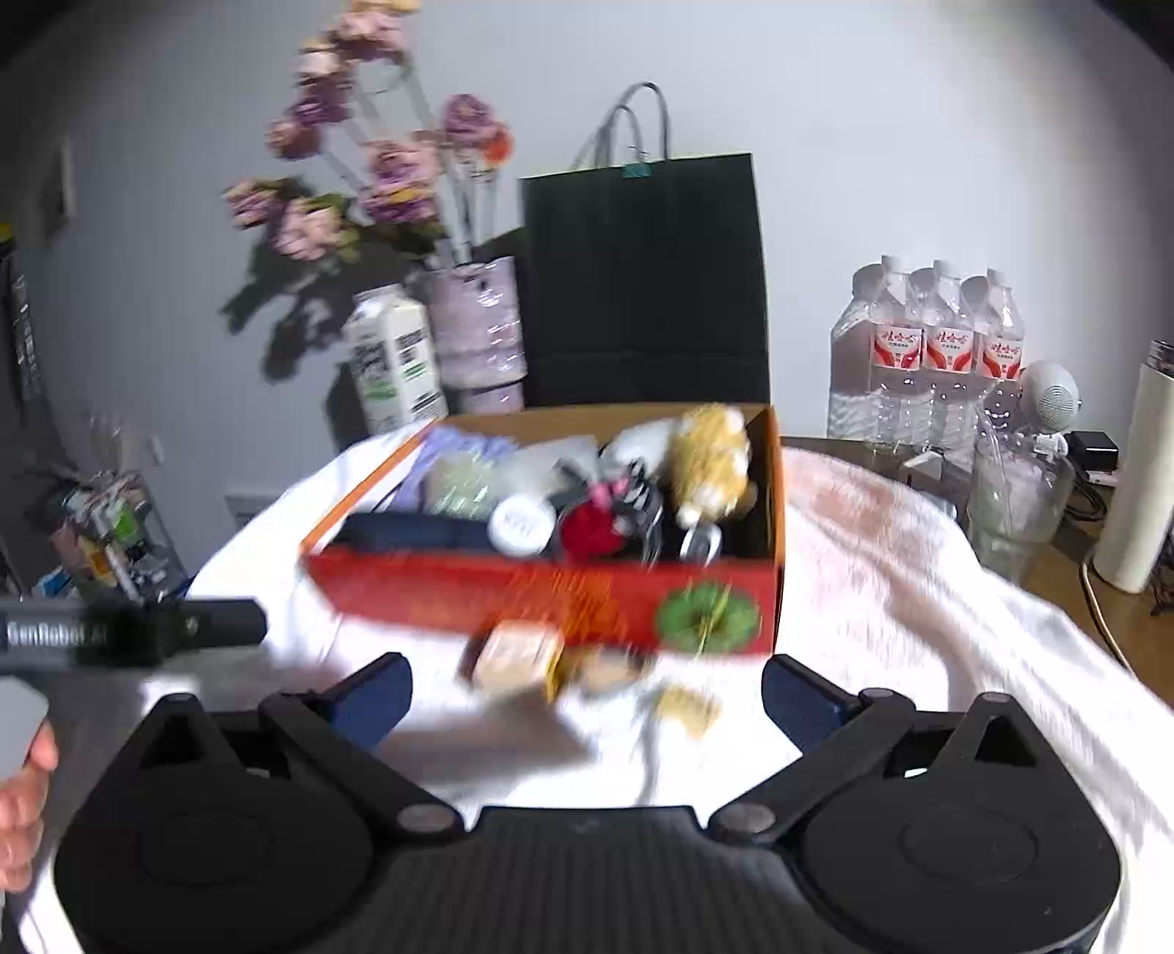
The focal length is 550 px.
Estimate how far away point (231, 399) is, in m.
0.95
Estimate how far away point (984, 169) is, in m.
0.36
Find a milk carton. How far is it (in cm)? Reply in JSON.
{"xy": [395, 359], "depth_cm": 56.0}
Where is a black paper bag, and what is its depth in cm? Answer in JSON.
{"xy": [646, 285], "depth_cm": 49.1}
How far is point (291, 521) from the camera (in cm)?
44.0
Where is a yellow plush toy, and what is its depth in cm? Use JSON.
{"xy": [715, 454], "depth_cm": 34.9}
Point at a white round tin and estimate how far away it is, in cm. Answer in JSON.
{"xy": [522, 525], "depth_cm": 33.9}
